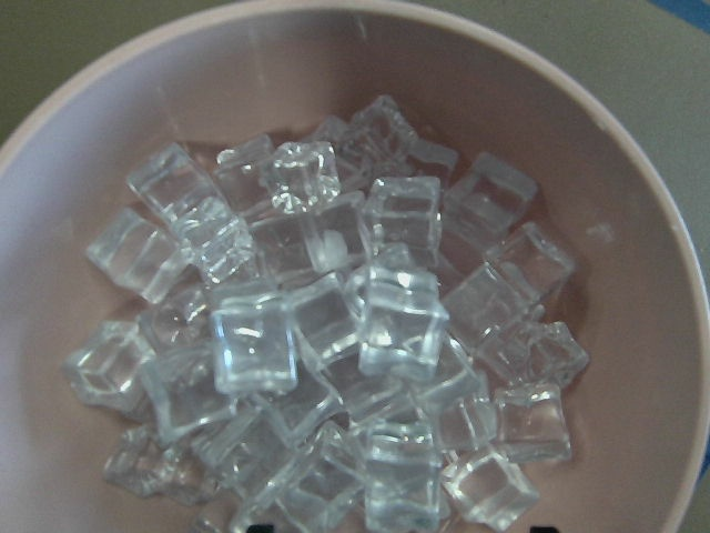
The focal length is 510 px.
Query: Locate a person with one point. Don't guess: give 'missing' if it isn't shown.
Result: missing
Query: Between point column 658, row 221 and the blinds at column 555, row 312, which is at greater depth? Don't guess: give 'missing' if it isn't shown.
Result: missing
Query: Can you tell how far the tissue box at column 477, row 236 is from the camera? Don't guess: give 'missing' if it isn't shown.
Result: missing
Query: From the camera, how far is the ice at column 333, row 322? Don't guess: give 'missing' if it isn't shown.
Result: Approximately 157 mm
